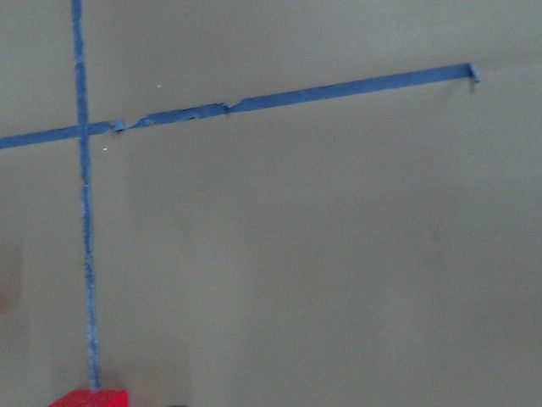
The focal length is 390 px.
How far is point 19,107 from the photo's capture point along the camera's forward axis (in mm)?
346

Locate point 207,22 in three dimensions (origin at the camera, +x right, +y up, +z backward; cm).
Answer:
(-5.2, 14.6, -31.8)

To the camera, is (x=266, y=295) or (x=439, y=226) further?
(x=266, y=295)

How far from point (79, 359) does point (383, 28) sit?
14.01 inches

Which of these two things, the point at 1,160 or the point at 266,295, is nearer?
the point at 266,295

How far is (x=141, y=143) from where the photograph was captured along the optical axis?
32.3 centimetres

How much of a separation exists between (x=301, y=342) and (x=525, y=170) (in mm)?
199

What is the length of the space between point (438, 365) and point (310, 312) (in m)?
0.095

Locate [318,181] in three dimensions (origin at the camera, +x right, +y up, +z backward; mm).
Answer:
(35, 15, -295)

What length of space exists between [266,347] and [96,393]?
0.475ft

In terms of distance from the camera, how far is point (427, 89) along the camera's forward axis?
0.930 feet

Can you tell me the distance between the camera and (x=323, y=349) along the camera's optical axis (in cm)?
28.8

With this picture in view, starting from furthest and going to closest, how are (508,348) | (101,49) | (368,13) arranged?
(101,49) → (368,13) → (508,348)

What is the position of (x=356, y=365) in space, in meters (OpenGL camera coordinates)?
(0.061, -0.118, -0.283)

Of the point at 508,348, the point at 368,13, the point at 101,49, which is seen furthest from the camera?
the point at 101,49

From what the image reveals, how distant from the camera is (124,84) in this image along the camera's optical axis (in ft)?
1.079

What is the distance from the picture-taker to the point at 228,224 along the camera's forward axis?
30.6 centimetres

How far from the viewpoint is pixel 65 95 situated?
0.338 metres

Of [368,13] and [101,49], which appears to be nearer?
[368,13]

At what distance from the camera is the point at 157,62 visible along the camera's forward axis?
1.063 ft

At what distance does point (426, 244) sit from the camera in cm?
27.8

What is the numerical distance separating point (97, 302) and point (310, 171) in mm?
204

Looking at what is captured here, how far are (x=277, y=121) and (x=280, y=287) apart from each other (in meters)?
0.126
